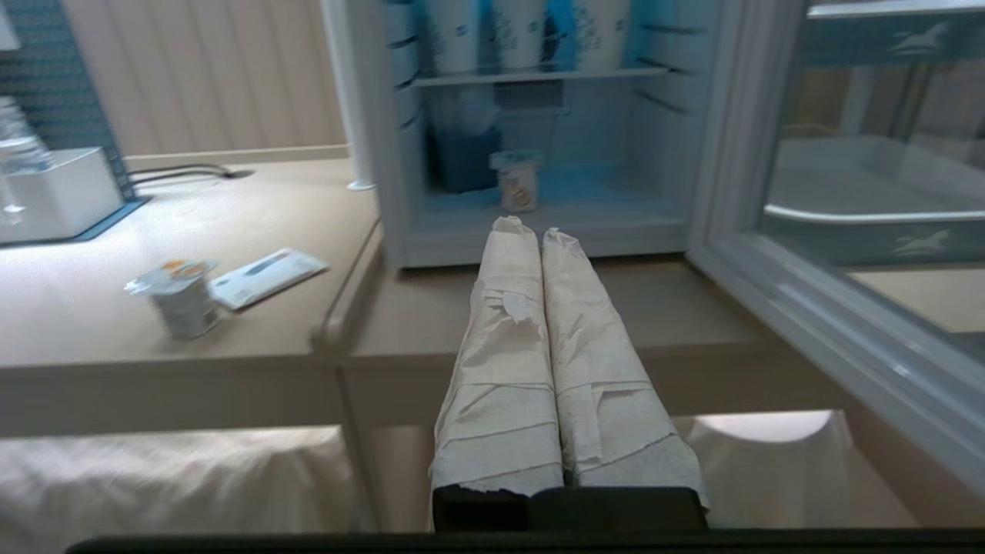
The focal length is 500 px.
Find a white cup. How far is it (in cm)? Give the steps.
Position in the image: (456, 25)
Edge pixels: (429, 36), (478, 36)
Apparent size = 478 - 429 = 49 px
Real size ≈ 5.9 cm
Depth = focal length · real size / apparent size = 500 · 5.9 / 49 = 60.2 cm
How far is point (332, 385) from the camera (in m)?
0.494
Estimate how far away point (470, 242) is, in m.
0.572
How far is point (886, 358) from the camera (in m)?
0.337
